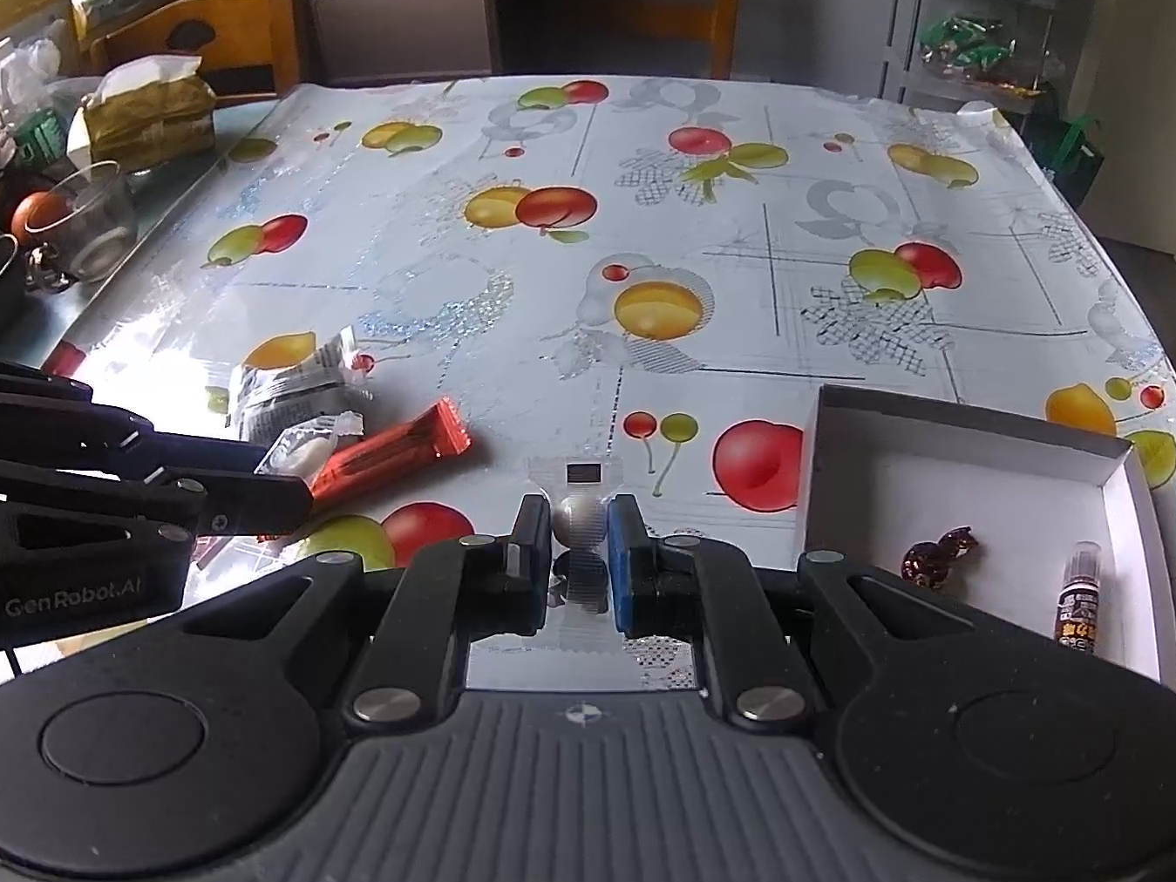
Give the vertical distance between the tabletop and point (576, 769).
~20.9 centimetres
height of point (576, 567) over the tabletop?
~14.6 centimetres
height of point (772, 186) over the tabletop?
~0.0 centimetres
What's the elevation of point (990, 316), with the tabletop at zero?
~0.0 centimetres
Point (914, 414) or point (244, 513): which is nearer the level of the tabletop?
point (914, 414)
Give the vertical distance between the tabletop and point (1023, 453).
~2.2 centimetres
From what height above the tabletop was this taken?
~26.8 centimetres
